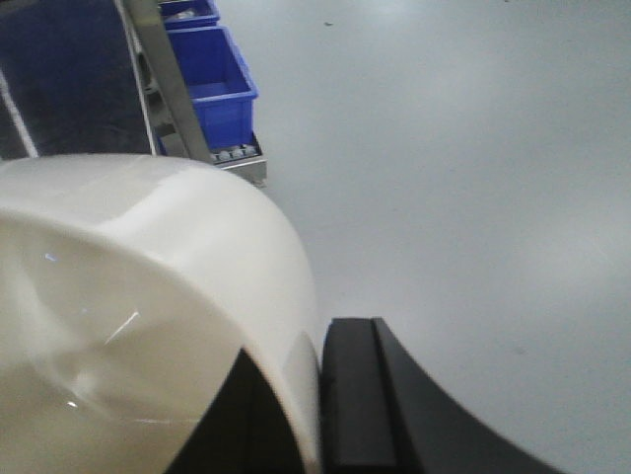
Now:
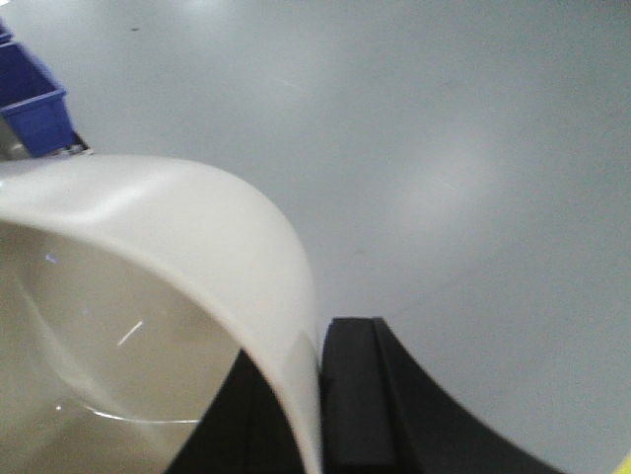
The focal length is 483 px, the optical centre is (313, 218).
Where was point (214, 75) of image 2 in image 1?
[392, 96]
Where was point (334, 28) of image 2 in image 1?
[548, 73]
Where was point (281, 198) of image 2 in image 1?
[426, 270]
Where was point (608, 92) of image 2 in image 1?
out of view
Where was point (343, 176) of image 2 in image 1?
[509, 267]
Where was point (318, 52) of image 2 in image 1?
[520, 99]
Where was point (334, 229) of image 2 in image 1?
[480, 333]
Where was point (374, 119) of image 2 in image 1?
[567, 206]
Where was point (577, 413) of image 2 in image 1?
out of view
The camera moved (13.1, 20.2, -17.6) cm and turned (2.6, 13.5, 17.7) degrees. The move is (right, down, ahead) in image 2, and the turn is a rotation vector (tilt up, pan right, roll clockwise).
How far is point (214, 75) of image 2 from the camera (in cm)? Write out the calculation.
Same point in image 1: (392, 96)
Lens distortion: small
Without the rotation = (392, 96) rotated by (-2.6, -13.5, -17.7) degrees = (242, 118)
Shift in y = 118 - 75 = 43 px
Pixels from centre = 118 - 218 = -100 px
Depth = (focal length × move down - pixels from centre × move ahead) / shift = (483 × 20.2 - (-100) × (-17.6)) / 43 = (9756.6 - 1760) / 43 = 7996.6 / 43 = 186.0 cm
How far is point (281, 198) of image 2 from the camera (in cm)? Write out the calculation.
Same point in image 1: (426, 270)
Lens distortion: small
Without the rotation = (426, 270) rotated by (-2.6, -13.5, -17.7) degrees = (326, 271)
Shift in y = 271 - 198 = 73 px
Pixels from centre = 271 - 218 = 53 px
Depth = (focal length × move down - pixels from centre × move ahead) / shift = (483 × 20.2 - 53 × (-17.6)) / 73 = (9756.6 - (-932.8)) / 73 = 10689.4 / 73 = 146.4 cm
